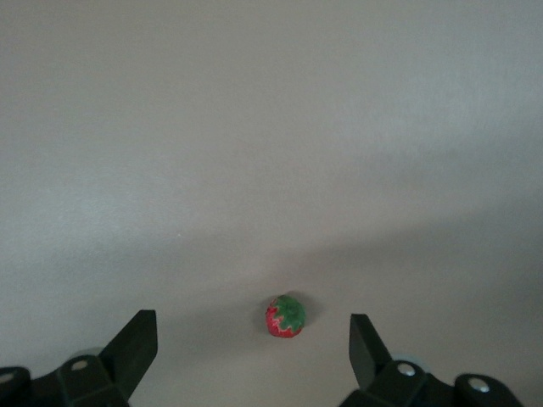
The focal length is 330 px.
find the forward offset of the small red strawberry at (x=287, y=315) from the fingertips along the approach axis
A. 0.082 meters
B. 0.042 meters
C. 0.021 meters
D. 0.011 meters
A

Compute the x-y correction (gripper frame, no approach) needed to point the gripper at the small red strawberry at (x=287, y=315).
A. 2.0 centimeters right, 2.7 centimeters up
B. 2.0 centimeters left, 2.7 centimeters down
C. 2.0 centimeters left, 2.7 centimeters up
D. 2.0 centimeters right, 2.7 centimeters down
D

